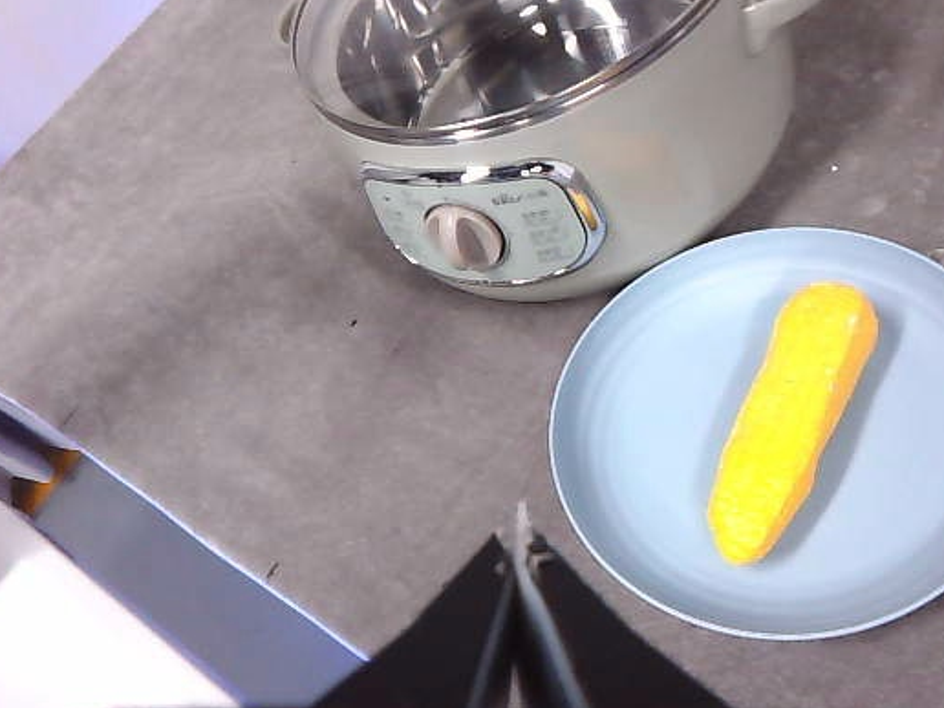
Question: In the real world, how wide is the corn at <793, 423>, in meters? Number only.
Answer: 0.037

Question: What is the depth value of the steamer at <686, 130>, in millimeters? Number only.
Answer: 367

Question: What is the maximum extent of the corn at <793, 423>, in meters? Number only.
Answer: 0.130

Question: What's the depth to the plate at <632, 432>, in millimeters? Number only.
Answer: 401

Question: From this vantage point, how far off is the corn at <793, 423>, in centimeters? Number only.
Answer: 34.0

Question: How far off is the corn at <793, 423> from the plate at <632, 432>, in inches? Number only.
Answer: 3.3

